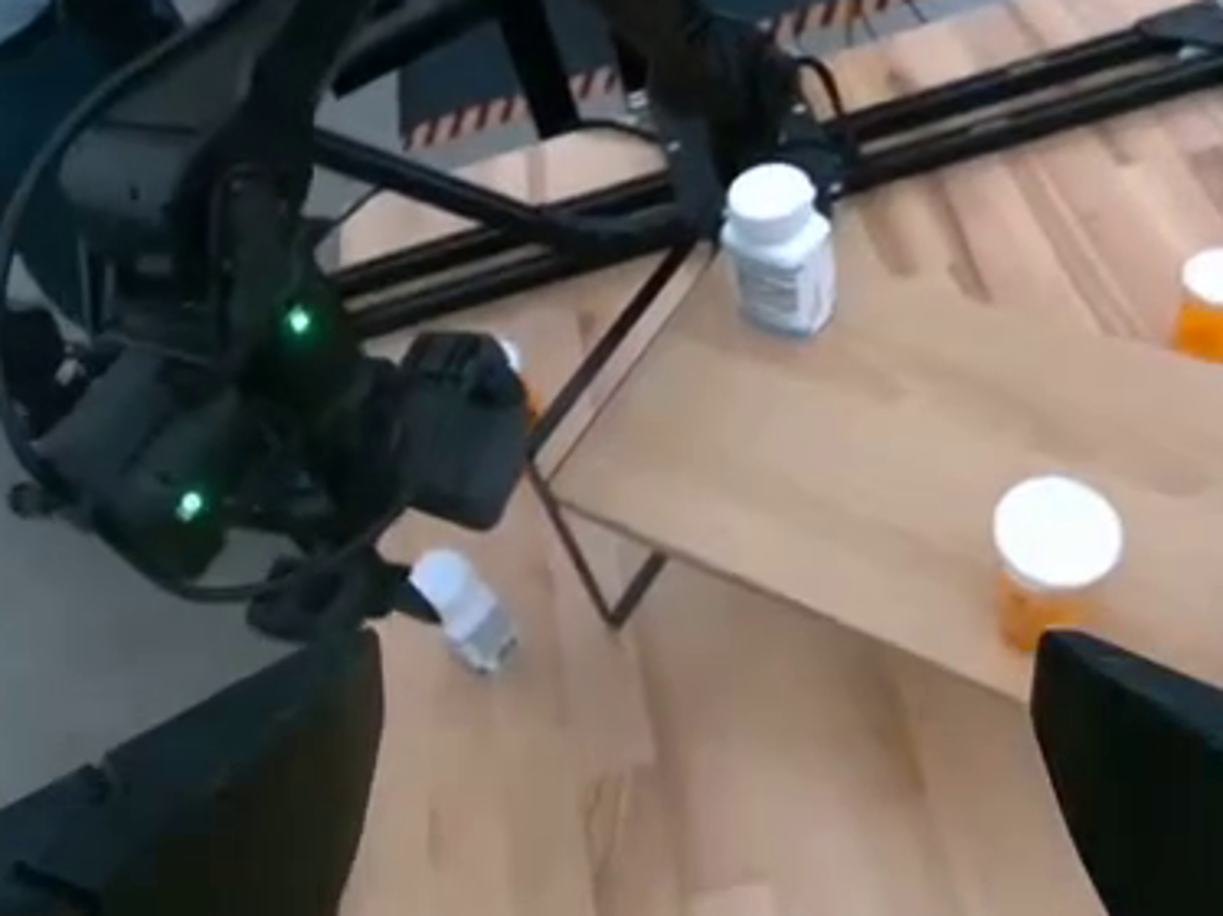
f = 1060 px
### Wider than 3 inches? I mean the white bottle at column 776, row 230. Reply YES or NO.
NO.

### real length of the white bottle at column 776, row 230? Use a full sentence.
In the real world, the longest dimension of the white bottle at column 776, row 230 is about 3.4 inches.

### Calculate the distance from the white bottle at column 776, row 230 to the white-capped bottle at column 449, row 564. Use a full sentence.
The estimated distance from the white-capped bottle at column 449, row 564 to the white bottle at column 776, row 230 is 10.4 inches.

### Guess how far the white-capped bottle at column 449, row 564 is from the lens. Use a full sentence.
The white-capped bottle at column 449, row 564 sits 24.2 inches from the camera.

